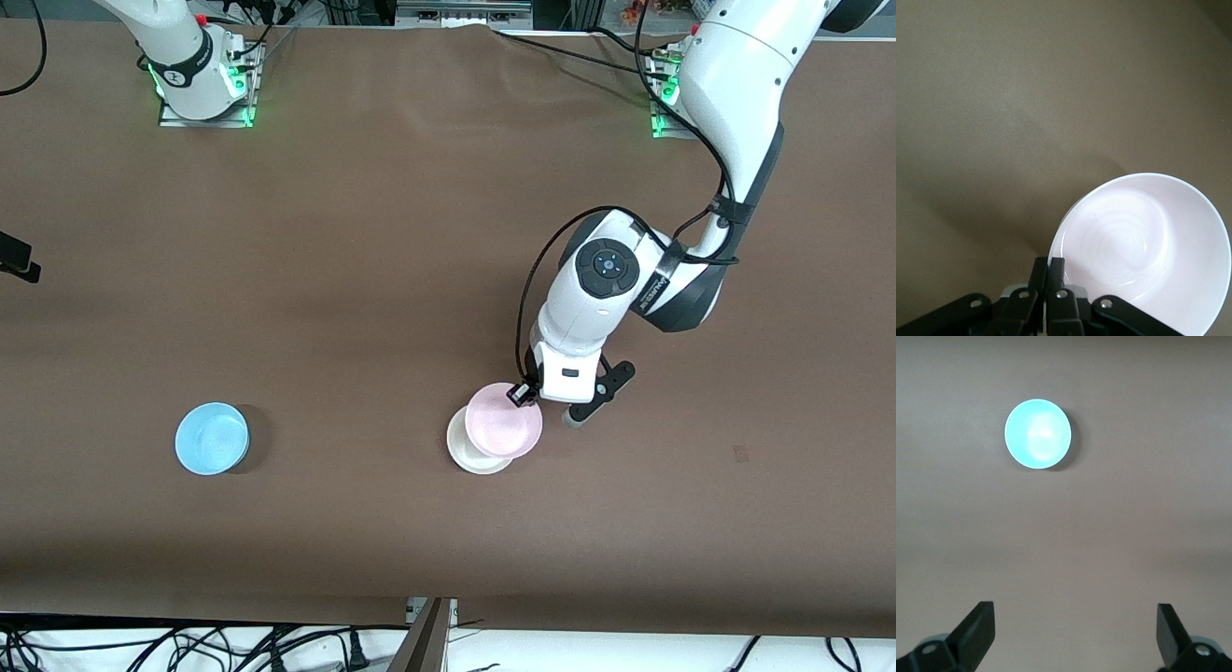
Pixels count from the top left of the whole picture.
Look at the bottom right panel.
fingertips → the light blue bowl seen at (1037,434)	17 inches
